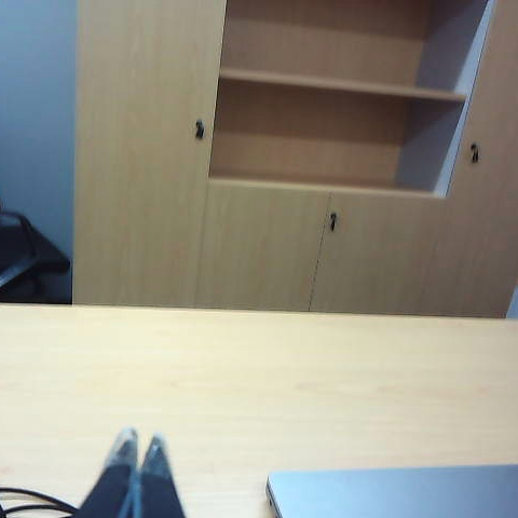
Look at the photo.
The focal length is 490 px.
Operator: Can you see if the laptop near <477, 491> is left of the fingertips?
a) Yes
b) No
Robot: b
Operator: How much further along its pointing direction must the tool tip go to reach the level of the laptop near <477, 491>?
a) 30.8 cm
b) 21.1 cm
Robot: b
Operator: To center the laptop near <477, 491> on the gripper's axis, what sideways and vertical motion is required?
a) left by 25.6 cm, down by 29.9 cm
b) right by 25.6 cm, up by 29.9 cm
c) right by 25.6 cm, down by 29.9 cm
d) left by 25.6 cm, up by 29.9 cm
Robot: c
